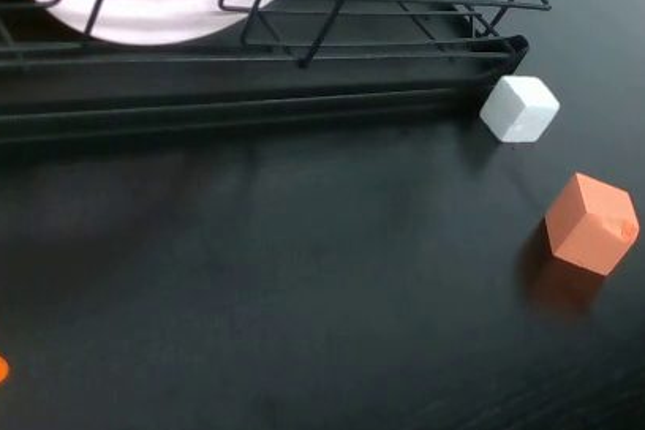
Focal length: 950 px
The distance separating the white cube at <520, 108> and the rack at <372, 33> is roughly 11.1 centimeters.
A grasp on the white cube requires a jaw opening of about 4.7 centimeters.
